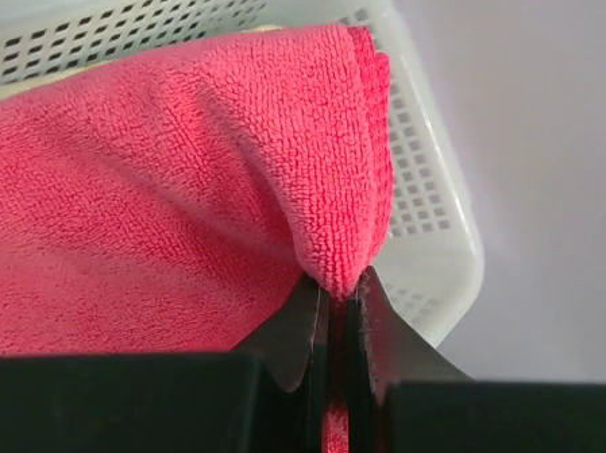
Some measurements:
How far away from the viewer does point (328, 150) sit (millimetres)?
124 mm.
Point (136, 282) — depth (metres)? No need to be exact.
Roughly 0.18 m.
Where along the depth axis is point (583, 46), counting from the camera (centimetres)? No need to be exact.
Roughly 26 cm.
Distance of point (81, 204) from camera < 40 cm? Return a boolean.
True
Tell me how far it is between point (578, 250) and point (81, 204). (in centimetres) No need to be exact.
I get 30 cm.
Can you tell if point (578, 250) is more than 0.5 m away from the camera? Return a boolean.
False
